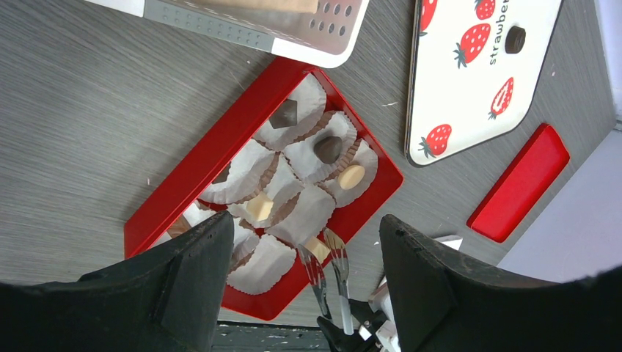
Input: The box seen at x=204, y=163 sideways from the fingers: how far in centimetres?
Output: 9.2 cm left
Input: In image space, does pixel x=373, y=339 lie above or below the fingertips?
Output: below
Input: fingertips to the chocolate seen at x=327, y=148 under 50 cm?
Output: yes
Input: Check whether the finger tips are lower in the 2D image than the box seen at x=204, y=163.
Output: yes
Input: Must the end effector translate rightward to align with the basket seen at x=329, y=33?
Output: yes
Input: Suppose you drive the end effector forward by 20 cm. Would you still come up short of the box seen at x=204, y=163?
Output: no
